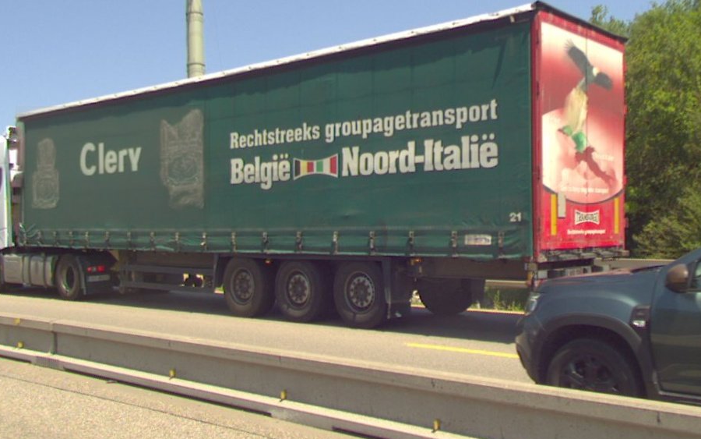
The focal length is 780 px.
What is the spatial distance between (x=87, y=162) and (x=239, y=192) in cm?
504

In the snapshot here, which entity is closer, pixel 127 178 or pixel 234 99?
pixel 234 99

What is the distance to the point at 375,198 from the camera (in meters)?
10.9

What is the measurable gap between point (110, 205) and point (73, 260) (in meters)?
1.95

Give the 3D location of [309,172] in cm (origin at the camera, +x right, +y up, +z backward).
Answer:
(-61, 68, -1177)

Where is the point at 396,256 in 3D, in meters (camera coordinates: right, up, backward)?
(0.62, -0.50, -10.63)

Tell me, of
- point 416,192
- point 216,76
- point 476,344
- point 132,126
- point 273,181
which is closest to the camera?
point 476,344

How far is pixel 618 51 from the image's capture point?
8545 mm

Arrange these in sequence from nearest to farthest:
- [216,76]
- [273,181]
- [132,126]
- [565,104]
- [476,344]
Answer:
[565,104] < [476,344] < [273,181] < [216,76] < [132,126]

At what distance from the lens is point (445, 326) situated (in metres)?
10.3

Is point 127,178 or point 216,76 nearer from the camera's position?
point 216,76

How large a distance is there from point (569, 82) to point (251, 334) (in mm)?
5510

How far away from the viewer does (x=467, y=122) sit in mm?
9841

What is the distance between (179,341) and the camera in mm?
10477

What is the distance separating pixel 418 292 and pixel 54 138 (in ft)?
33.5

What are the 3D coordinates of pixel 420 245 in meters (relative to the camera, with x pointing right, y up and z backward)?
(0.93, -0.33, -10.31)

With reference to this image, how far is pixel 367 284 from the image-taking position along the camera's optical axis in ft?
36.1

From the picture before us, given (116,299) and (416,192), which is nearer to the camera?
(416,192)

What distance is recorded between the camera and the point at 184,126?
45.8 feet

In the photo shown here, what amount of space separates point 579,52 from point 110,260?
10542 millimetres

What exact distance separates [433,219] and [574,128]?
88.0 inches

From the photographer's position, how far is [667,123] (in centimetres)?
951

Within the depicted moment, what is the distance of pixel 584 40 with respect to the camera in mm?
8889
